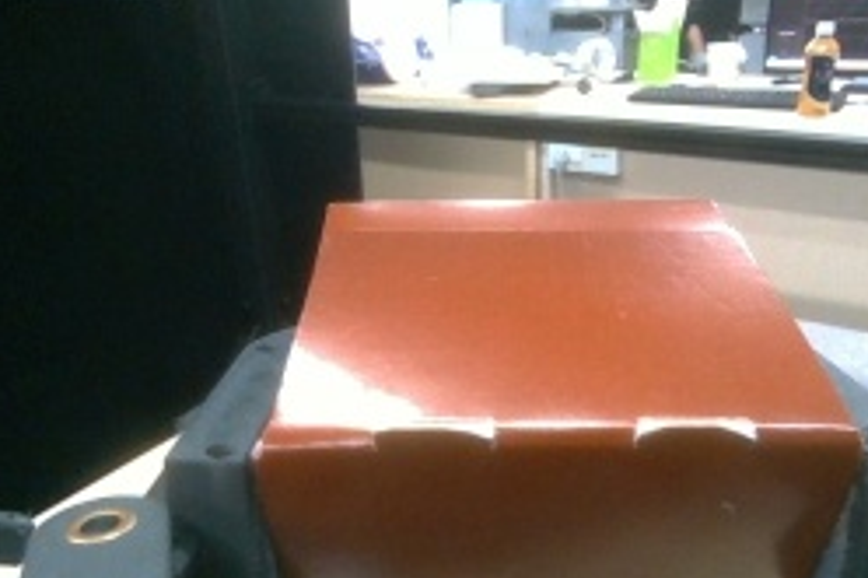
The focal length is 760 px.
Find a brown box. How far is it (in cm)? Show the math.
Position in the image: (558, 464)
Edges: (260, 472), (852, 472)
Size in the image = 852 - 260 = 592 px
Physical size ≈ 5.5 cm
Distance from the camera = focal length · physical size / size in the image = 760 · 5.5 / 592 = 7.1 cm
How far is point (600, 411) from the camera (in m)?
0.070
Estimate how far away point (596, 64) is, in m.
1.918
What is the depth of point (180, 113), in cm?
146.6
